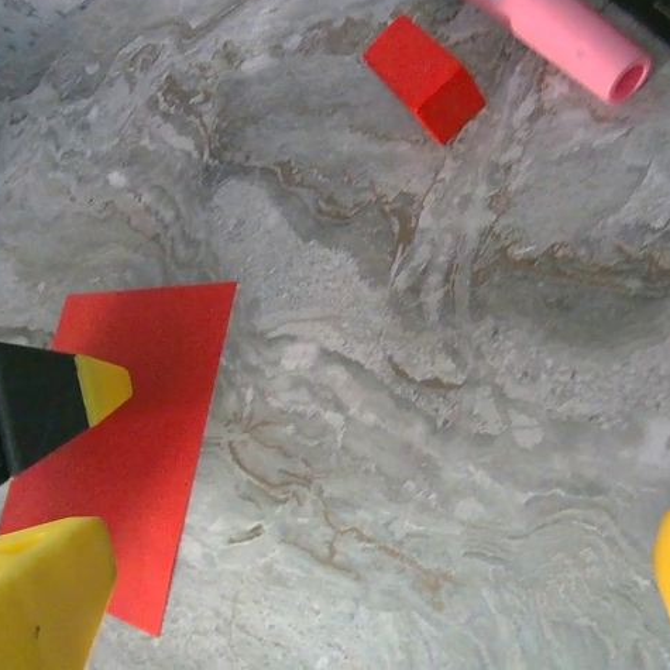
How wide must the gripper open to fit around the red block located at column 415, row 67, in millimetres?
30 millimetres, roughly.

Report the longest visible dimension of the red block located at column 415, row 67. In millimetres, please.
Roughly 64 millimetres at its longest.

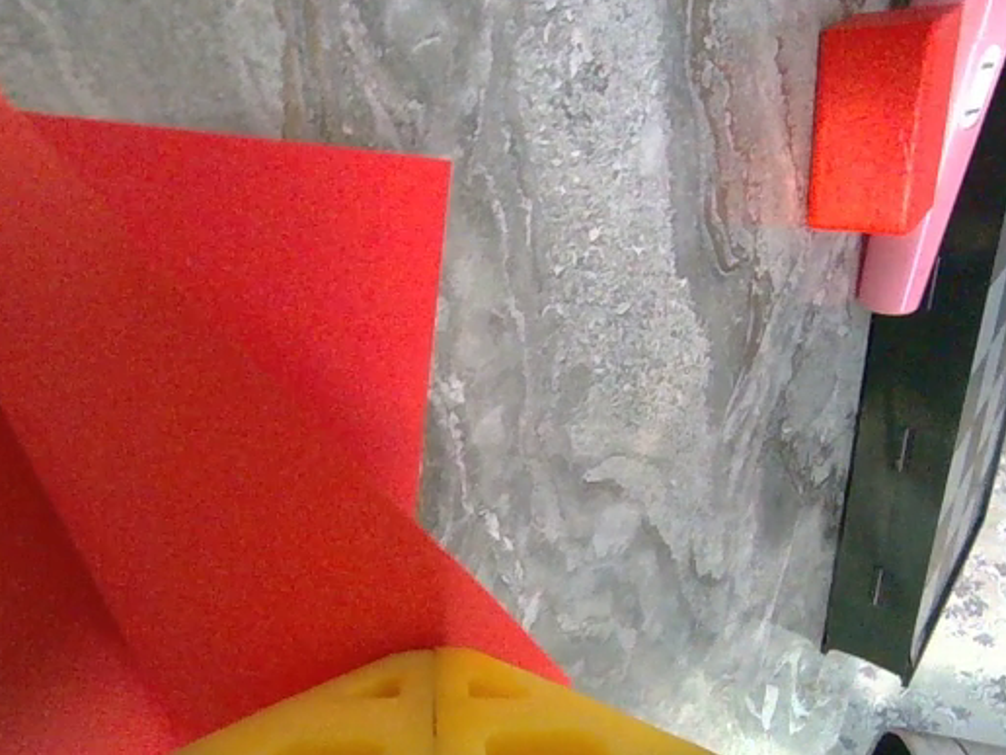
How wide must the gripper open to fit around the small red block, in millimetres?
40 millimetres, roughly.

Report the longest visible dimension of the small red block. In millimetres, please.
Roughly 62 millimetres at its longest.

